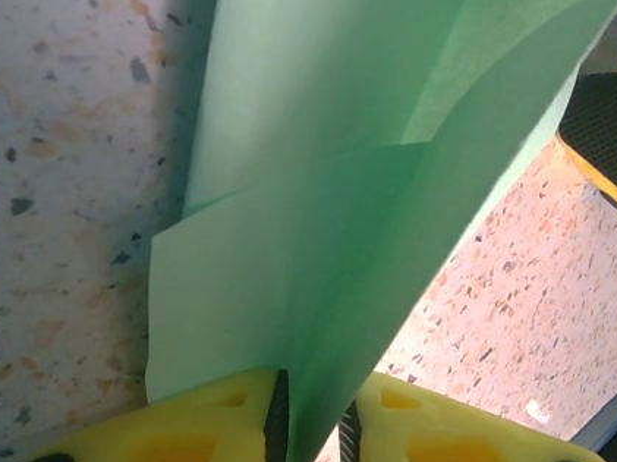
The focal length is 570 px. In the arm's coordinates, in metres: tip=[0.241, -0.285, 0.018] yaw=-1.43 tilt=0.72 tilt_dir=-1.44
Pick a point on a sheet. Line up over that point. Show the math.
Sheet: pixel (425, 55)
Spot straight below the gripper: (314, 395)
Error right in the picture: about 0.026 m
Error up in the picture: about 0.051 m
Picture right, in the arm's axes = (cos(yaw), sin(yaw)) = (cos(-1.43), sin(-1.43)) = (0.140, -0.990)
Picture up, in the arm's axes = (-sin(yaw), cos(yaw)) = (0.990, 0.140)
Move = error right * picture right + error up * picture up = 0.026 * (0.140, -0.990) + 0.051 * (0.990, 0.140) = (0.054, -0.019) m
New position = tip + move = (0.241, -0.285) + (0.054, -0.019) = (0.295, -0.304) m
Distance to move = sqrt(0.054^2 + (-0.019)^2) = 0.057 m
Lined up already (within 0.02 m)? 0.057 >= 0.02, so no
